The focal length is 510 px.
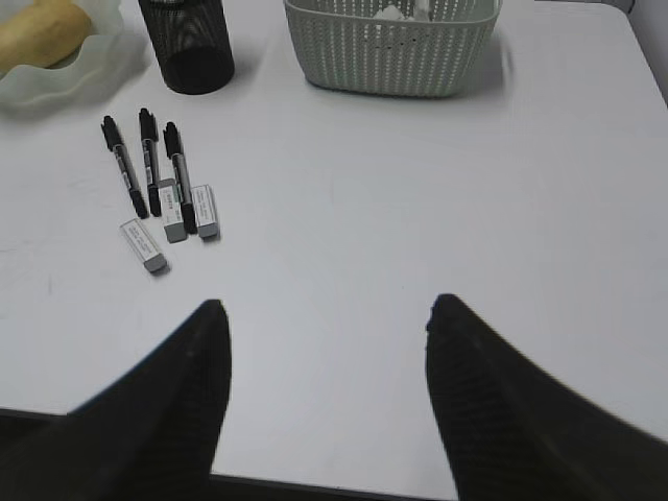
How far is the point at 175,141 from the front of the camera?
477 mm

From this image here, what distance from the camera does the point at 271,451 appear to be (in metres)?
0.320

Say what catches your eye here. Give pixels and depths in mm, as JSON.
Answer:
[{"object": "pens", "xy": [149, 168], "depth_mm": 456}]

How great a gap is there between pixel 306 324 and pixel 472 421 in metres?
0.285

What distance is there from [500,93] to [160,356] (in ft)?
1.657

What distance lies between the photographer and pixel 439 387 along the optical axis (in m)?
0.111

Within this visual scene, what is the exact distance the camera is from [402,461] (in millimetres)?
315

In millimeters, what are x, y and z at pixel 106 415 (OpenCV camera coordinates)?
(-33, 26, 73)

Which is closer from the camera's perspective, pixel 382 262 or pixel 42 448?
pixel 42 448

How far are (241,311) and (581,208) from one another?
292mm

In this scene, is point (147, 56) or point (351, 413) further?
point (147, 56)

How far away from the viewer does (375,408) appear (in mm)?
334

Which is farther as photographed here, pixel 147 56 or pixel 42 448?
pixel 147 56

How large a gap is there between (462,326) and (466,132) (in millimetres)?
419

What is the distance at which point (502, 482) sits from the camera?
3.03 inches

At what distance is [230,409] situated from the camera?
0.335 meters

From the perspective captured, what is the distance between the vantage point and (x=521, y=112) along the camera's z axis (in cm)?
50.7

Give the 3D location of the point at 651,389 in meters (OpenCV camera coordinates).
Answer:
(0.208, 0.104, 0.340)
